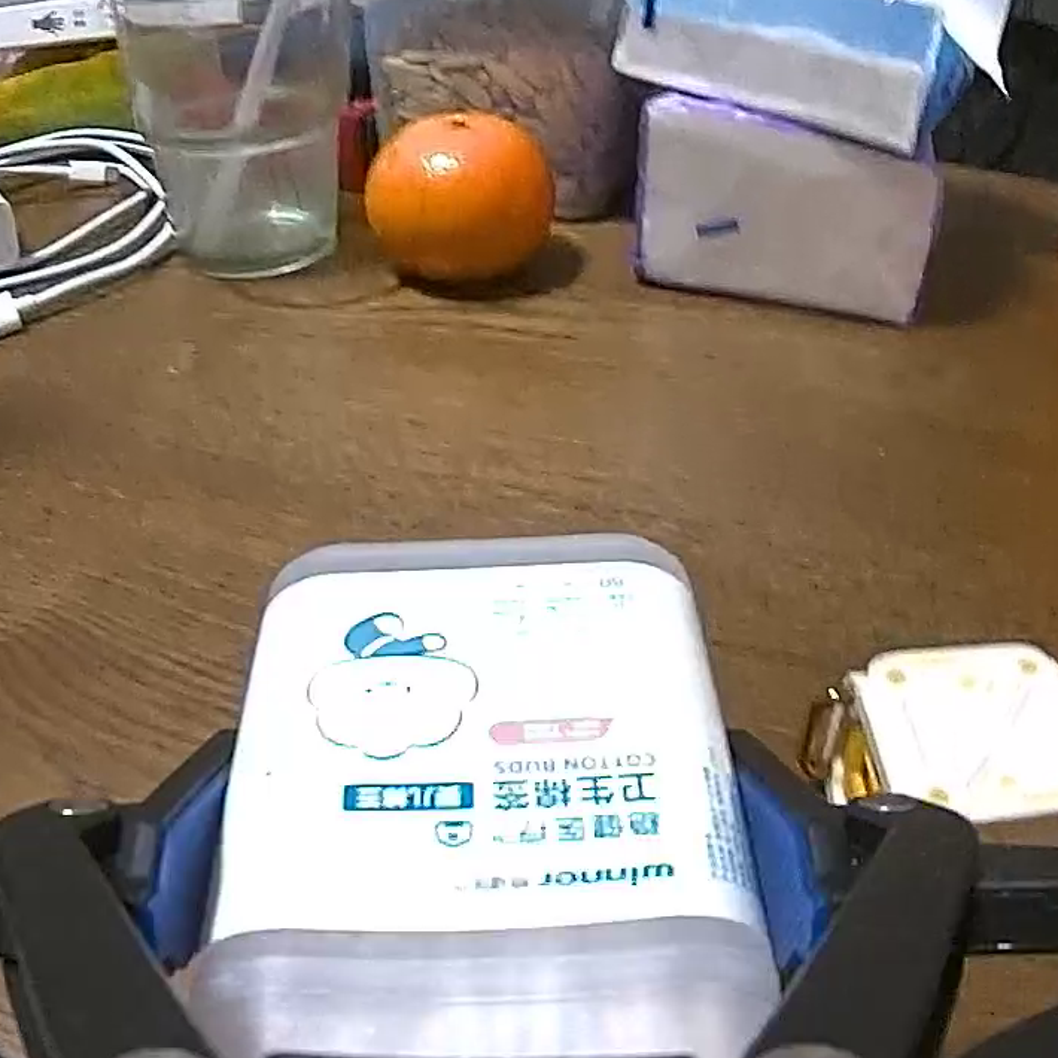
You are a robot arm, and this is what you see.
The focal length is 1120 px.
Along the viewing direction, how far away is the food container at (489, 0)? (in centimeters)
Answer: about 37.9 cm
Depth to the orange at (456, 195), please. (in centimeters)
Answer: about 35.3 cm
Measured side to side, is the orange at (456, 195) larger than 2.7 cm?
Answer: yes
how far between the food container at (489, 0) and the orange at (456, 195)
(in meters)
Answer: about 0.087 m
